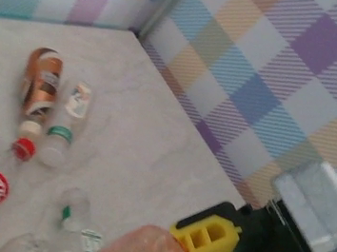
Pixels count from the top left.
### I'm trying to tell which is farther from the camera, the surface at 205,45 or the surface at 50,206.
The surface at 205,45

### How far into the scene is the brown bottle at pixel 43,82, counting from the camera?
563 millimeters

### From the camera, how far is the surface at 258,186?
887 millimeters

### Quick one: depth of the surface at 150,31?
1012 millimeters

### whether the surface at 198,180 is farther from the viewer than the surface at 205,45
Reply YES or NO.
NO

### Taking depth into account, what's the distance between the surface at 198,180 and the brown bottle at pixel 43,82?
369 millimeters

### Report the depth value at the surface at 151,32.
1020 millimeters

